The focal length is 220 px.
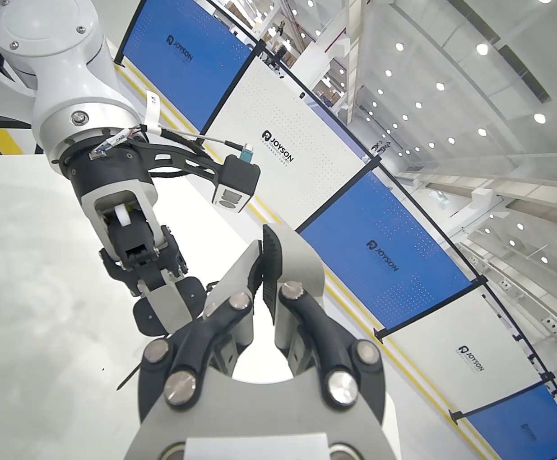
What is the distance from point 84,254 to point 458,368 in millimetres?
2754

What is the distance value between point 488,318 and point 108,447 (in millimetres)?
2409

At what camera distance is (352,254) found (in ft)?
5.294

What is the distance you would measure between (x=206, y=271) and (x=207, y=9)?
188.1cm

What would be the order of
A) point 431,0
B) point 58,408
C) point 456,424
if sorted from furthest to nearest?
point 431,0
point 456,424
point 58,408

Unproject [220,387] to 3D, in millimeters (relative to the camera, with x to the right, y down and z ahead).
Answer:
(-16, 43, 60)

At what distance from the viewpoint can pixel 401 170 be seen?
536.7 centimetres

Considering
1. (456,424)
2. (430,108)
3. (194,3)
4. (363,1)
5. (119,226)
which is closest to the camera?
(119,226)

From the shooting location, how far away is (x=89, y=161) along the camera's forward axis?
154mm

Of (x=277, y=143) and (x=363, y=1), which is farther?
(x=363, y=1)

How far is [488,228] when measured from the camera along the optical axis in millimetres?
4240

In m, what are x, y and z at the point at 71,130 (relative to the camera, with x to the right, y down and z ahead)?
(-0.156, -0.075, 0.154)

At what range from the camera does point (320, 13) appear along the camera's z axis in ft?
12.502

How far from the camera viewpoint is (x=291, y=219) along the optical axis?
162.4cm

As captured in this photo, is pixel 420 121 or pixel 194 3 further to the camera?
pixel 420 121

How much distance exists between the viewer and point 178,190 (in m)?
0.552

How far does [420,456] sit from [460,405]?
2.648 feet

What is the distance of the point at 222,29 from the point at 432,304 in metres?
2.393

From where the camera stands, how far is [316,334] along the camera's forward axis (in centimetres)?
7.3

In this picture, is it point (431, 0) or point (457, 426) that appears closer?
point (457, 426)

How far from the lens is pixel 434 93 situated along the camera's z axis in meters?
3.839

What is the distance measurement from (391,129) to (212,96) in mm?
4999

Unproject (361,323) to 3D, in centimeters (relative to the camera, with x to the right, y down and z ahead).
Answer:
(72.8, 82.6, 198.9)
